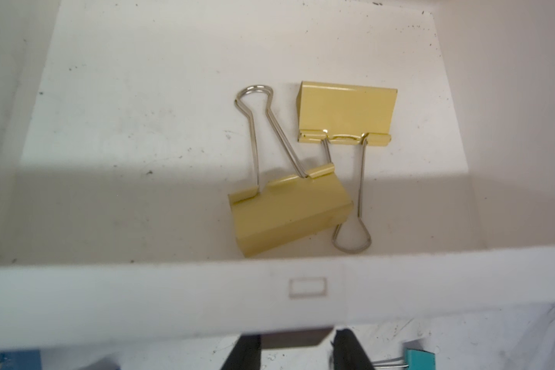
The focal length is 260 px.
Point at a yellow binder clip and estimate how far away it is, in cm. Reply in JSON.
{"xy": [303, 203], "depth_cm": 11.0}
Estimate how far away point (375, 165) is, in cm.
13.8
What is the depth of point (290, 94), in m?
0.138
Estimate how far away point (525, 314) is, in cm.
30.7
